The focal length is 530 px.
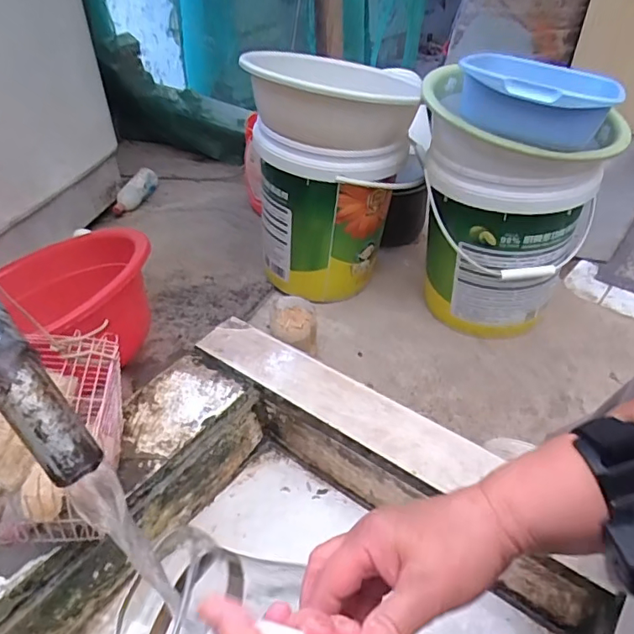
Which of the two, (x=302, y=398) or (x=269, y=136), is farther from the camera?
(x=269, y=136)

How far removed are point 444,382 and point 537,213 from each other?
0.353m

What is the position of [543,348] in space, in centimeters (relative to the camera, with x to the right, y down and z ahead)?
(46.6, 6.6, 106.9)

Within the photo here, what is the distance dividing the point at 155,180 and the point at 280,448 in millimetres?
1022

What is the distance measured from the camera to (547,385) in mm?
998

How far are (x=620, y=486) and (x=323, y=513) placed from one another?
0.585 meters

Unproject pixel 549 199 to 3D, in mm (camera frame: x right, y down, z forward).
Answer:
(380, -192, 849)

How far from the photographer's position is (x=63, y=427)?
0.873 feet

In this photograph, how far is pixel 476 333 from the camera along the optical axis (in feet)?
3.606

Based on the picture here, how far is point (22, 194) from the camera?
3.802 ft

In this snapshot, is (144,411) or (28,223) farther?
(28,223)

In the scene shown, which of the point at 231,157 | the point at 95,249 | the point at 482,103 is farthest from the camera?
the point at 231,157

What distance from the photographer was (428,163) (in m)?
0.942

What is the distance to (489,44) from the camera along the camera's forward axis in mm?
1931

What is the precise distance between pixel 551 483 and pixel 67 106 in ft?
4.302

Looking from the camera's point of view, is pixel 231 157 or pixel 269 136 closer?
pixel 269 136

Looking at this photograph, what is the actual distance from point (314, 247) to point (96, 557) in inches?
26.58

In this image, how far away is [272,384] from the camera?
840mm

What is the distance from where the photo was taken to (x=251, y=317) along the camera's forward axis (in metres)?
1.148

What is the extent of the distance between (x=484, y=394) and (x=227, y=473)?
0.491m

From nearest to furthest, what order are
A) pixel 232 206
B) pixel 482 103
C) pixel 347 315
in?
pixel 482 103 → pixel 347 315 → pixel 232 206

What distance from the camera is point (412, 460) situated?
712mm

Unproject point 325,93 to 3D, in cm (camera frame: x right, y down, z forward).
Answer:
(1.4, -35.8, 84.3)
